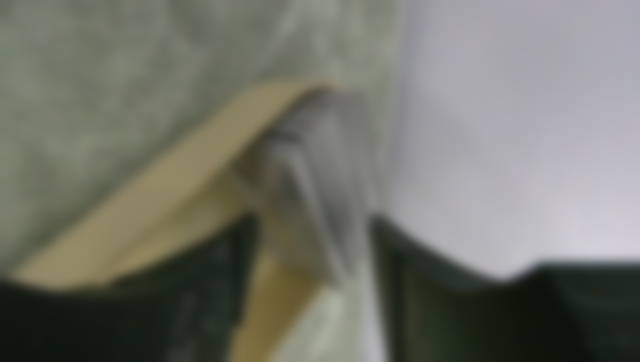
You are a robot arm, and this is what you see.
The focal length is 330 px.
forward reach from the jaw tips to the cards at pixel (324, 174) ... 0.8 centimetres
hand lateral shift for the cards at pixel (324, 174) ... right by 0.5 centimetres
